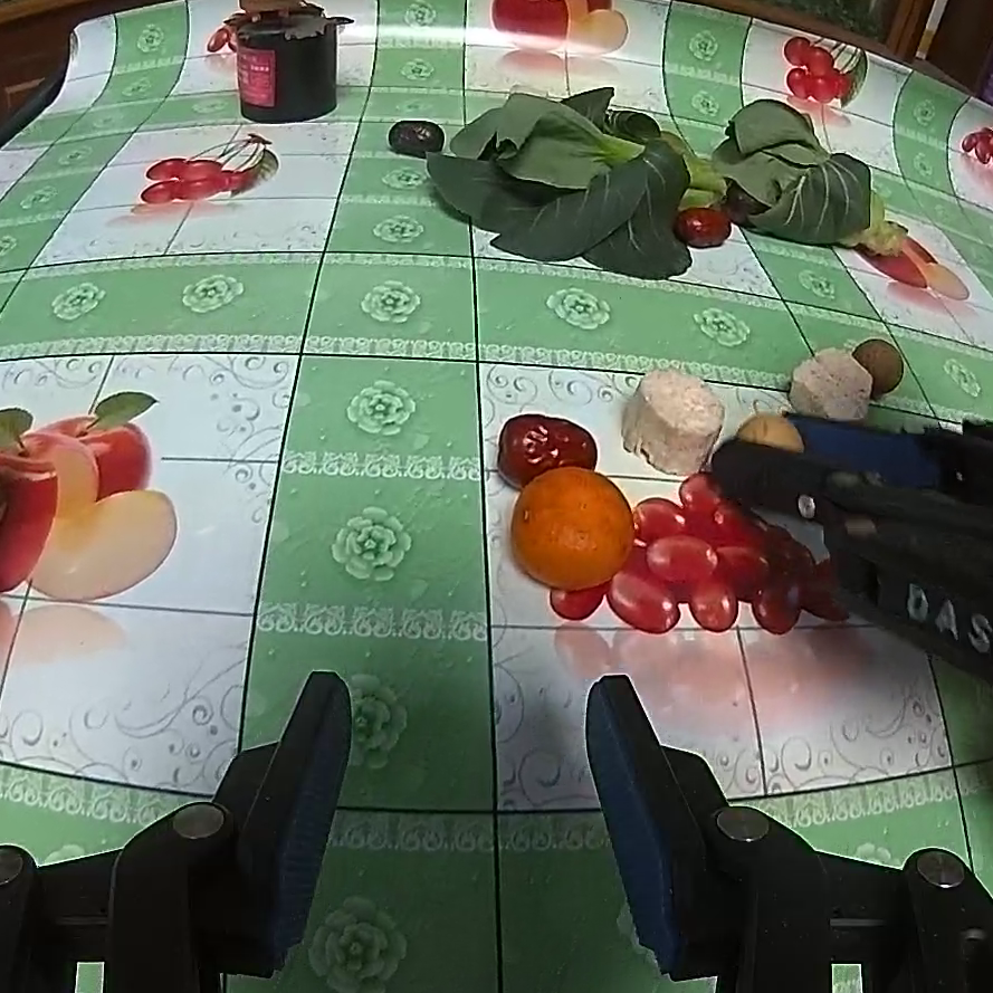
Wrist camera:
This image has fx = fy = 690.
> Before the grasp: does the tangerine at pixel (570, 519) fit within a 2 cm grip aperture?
No
